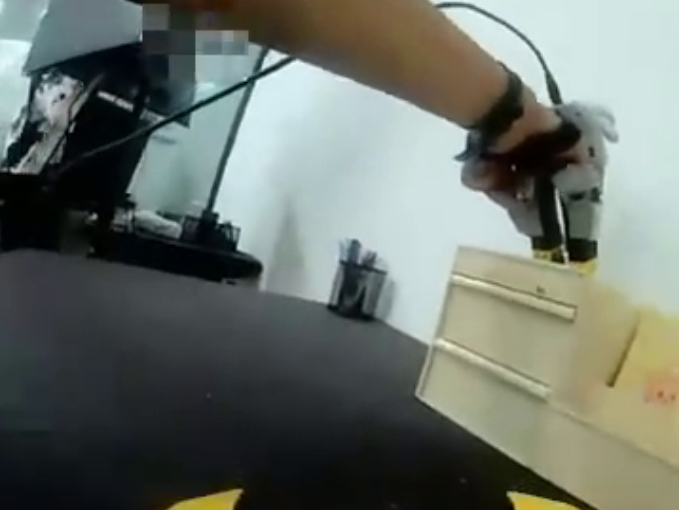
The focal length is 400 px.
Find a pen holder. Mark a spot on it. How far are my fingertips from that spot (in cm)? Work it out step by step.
Where the fingertips would meet: at (413, 478), depth ≈ 12.8 cm
Pen holder: at (357, 287), depth ≈ 74.4 cm
Forward = object depth - fingertip depth = 74.4 - 12.8 = 61.6 cm
Right of the fingertips ≈ -5.2 cm
Down from the fingertips ≈ -10.5 cm
Distance = sqrt(forward^2 + right^2 + down^2) = sqrt(61.6^2 + (-5.2)^2 + (-10.5)^2) = 62.7 cm
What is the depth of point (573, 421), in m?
0.245
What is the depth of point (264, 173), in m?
1.604
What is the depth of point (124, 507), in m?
0.120
